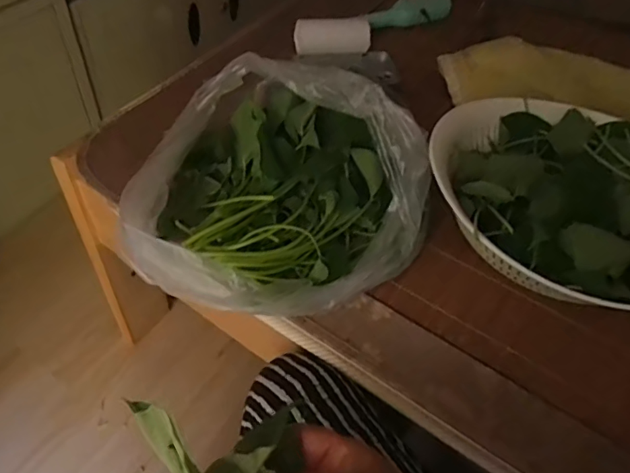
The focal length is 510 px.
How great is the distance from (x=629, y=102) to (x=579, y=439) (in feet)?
1.45

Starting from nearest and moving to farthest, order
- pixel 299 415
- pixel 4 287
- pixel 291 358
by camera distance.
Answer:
1. pixel 299 415
2. pixel 291 358
3. pixel 4 287

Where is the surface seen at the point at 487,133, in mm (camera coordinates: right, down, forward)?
(175, -106, 540)

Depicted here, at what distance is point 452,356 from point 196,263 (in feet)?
0.78

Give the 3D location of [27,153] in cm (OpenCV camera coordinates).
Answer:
(-61.9, -17.8, 106.3)

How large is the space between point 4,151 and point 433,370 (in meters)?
0.99

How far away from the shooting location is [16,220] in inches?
42.94

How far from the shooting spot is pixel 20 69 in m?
0.97

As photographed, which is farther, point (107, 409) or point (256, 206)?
point (107, 409)

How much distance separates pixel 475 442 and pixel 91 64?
1.03m

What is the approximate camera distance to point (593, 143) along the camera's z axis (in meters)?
0.53

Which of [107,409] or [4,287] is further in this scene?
[4,287]

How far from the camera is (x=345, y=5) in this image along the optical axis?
867 mm

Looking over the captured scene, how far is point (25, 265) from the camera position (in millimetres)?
1061

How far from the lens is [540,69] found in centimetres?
65.2

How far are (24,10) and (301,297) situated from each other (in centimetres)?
82.5

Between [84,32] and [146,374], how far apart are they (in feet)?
2.28

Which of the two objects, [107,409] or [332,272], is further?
[107,409]

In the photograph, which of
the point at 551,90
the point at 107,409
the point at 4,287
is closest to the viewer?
the point at 551,90

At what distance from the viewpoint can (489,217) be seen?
1.557 ft

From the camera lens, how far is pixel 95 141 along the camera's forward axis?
56.8 cm

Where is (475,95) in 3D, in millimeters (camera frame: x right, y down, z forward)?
(205, -180, 673)

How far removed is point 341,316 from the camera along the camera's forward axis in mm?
468
